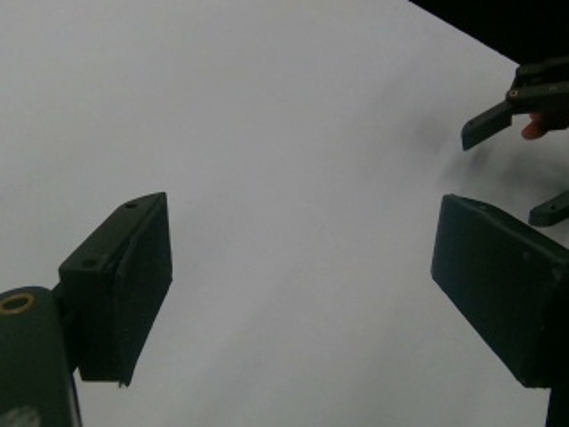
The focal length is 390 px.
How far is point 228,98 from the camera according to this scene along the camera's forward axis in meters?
0.301

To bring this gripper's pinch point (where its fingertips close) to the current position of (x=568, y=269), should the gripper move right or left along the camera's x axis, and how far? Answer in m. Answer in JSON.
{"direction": "right", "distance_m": 0.046}

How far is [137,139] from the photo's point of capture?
10.07 inches

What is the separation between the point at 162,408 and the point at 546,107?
1.046 feet

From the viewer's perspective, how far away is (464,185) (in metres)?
0.325

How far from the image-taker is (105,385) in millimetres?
178

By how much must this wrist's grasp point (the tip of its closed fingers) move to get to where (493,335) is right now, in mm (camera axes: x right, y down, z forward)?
(41, 24, -28)

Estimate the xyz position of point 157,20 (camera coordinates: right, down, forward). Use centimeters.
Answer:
(-11.0, -16.7, 32.6)

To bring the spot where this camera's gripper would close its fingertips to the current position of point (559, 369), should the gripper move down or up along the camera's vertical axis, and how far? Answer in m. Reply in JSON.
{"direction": "down", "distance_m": 0.027}

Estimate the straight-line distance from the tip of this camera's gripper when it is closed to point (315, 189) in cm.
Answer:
16.8

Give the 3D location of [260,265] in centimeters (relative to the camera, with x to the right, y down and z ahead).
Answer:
(-1.5, 3.2, 23.4)

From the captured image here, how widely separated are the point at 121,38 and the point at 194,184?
0.151 metres

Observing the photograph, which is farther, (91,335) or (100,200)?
(100,200)

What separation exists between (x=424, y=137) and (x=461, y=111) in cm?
6.7

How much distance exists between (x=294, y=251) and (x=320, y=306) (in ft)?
0.124

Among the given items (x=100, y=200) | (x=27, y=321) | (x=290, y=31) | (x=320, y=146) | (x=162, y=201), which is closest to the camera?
(x=27, y=321)

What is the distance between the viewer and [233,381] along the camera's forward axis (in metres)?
0.195

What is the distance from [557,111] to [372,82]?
0.479ft

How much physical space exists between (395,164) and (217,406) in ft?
0.728

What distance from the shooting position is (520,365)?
77mm

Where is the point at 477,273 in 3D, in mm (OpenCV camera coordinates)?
(43, 13, 89)

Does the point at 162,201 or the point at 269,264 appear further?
the point at 269,264

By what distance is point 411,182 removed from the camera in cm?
31.0

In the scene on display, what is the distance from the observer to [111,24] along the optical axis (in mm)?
308

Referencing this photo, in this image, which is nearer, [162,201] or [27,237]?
[162,201]

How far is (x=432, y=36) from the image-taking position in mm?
435

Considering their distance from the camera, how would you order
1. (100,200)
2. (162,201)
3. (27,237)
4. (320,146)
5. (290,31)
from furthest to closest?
(290,31) → (320,146) → (100,200) → (27,237) → (162,201)
